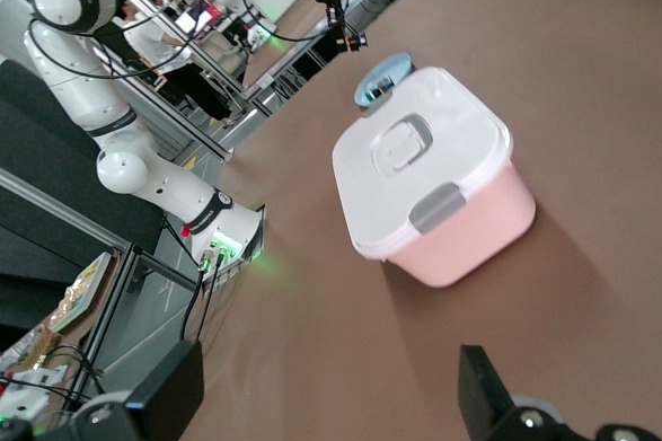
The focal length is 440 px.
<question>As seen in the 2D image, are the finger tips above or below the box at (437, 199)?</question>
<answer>Below.</answer>
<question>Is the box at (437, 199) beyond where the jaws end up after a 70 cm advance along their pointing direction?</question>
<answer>No.</answer>
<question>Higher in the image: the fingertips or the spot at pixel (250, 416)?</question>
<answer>The fingertips.</answer>
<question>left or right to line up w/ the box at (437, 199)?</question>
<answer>right</answer>
